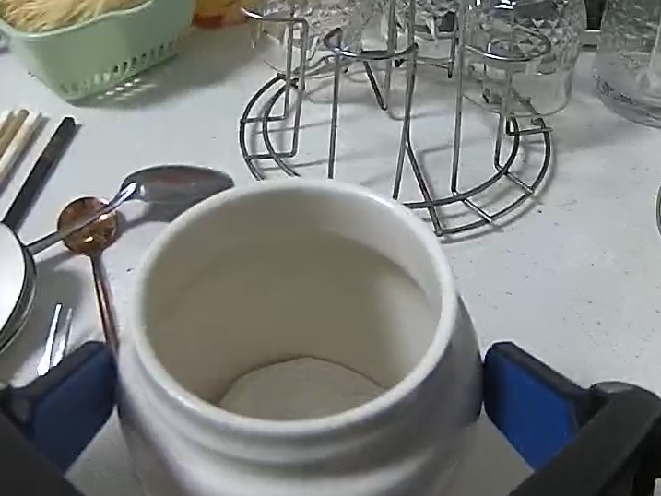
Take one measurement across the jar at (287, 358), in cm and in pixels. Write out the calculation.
Real span ≈ 6.5 cm
Edges: (118, 358), (479, 358)
Apparent span = 479 - 118 = 361 px
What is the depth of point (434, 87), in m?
0.393
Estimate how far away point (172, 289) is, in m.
0.133
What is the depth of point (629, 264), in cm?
29.3
